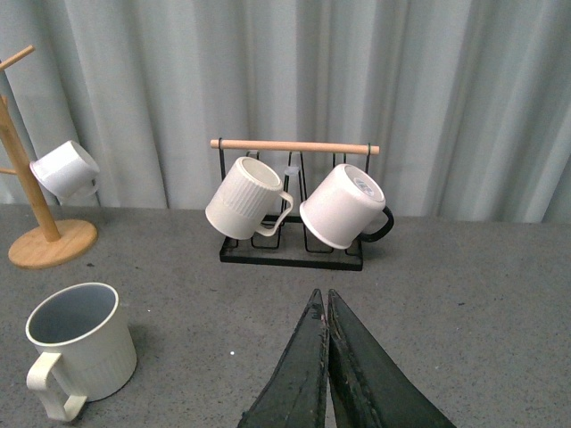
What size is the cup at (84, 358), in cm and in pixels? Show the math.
Actual size ≈ 11.7 cm
Edge pixels: (46, 299), (108, 395)
Size in the image = √((108 - 46)² + (395 - 299)²) = 114 px
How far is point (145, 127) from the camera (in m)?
0.634
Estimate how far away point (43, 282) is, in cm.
52.9
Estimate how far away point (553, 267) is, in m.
0.559
